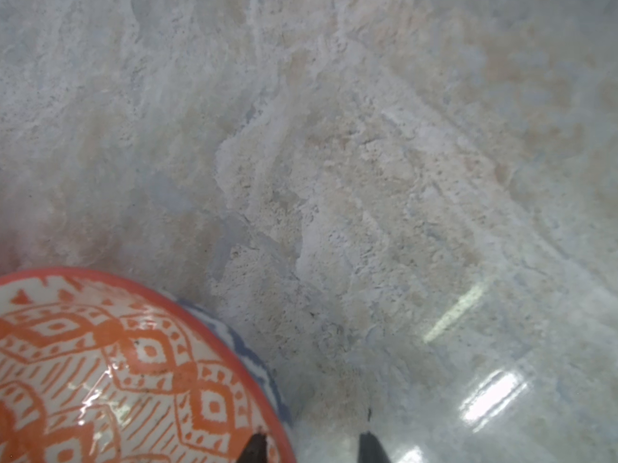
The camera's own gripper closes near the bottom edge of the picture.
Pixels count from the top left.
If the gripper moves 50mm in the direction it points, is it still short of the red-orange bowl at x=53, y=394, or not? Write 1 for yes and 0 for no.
0

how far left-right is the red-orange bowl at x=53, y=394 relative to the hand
Probably 94mm to the left.

